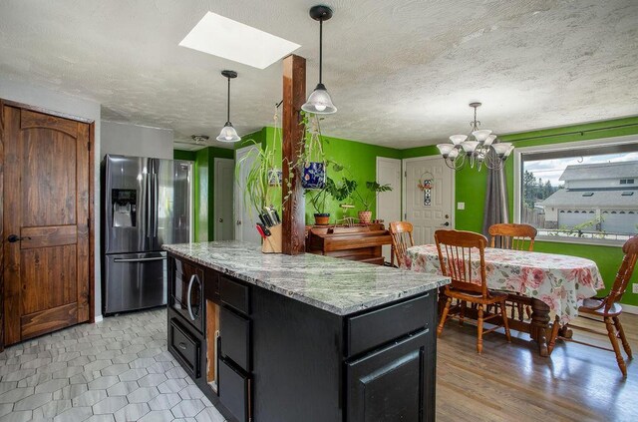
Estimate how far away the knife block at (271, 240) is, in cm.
232.2
